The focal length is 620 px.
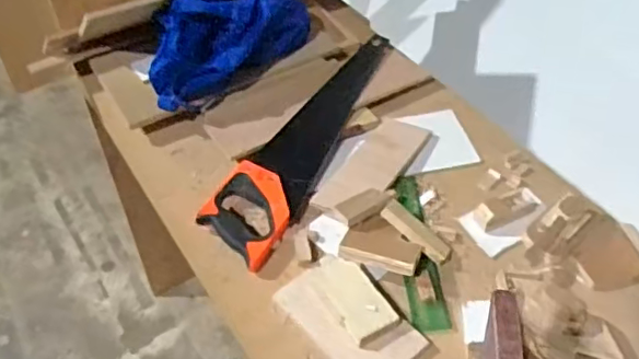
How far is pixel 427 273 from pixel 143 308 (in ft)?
3.661

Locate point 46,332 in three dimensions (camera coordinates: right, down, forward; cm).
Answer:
(-72.8, 40.7, 165.6)

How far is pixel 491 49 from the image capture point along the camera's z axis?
1426 mm

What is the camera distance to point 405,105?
3.386 feet

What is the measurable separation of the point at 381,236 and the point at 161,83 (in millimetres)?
409

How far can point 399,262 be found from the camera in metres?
0.787

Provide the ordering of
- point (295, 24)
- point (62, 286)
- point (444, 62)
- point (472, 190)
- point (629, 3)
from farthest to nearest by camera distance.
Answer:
1. point (62, 286)
2. point (444, 62)
3. point (629, 3)
4. point (295, 24)
5. point (472, 190)

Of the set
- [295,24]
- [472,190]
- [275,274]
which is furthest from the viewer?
[295,24]

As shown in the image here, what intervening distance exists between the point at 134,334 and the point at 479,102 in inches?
42.12

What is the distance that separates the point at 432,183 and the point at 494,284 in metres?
0.188

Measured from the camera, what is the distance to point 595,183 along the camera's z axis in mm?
1367

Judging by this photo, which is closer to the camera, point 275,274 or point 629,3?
point 275,274

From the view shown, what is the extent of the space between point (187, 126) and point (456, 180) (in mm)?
429

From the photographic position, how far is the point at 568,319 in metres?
0.735

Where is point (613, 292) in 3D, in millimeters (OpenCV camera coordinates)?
(376, 145, 794)

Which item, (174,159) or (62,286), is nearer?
(174,159)

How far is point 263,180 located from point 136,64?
34.2 cm

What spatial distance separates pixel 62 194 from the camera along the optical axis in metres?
1.975

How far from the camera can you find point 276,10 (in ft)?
3.324

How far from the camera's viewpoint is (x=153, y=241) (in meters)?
1.677

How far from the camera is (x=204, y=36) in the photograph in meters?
0.959

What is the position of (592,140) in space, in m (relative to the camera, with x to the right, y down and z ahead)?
(0.597, -0.085, 1.358)
